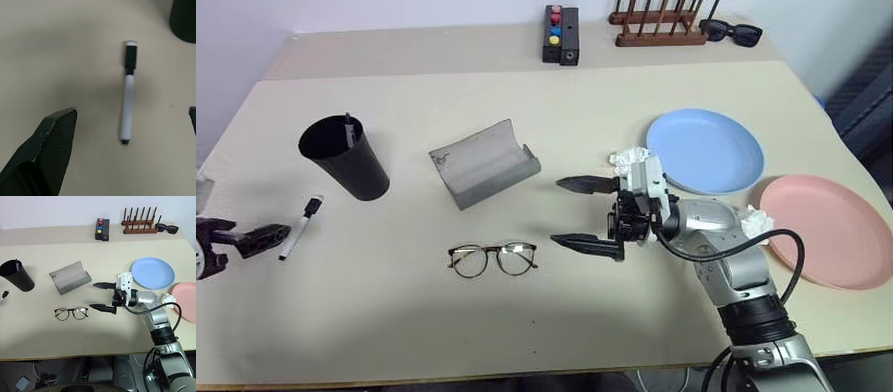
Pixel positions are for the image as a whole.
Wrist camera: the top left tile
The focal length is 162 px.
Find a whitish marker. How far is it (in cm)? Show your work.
Pixel: (128, 103)
Edge pixels: (124, 144), (132, 40)
Span in the image = √((132 - 124)² + (144 - 40)²) = 104 px
Real span ≈ 11.3 cm
Depth = focal length · real span / span in the image = 162 · 11.3 / 104 = 17.6 cm
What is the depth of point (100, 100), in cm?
17.1
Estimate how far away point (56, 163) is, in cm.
6.9
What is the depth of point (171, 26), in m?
0.18
